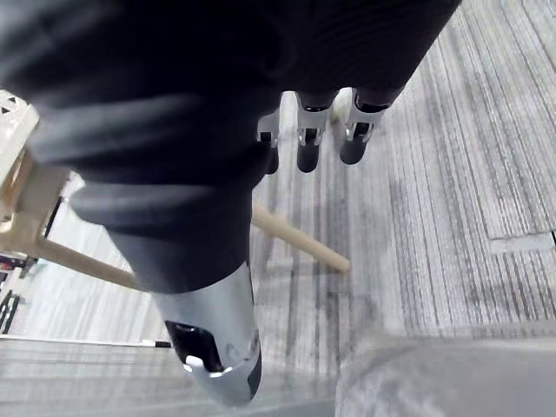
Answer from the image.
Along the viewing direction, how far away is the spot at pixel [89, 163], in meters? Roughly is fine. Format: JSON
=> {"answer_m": 0.05}
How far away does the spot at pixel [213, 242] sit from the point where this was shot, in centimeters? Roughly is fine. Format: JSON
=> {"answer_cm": 5}
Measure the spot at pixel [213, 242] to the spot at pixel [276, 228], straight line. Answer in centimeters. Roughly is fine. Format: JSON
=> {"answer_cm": 29}
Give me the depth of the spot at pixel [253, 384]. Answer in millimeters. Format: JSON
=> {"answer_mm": 77}
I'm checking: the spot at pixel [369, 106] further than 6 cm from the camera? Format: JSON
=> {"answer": true}
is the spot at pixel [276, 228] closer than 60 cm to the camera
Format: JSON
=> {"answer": true}
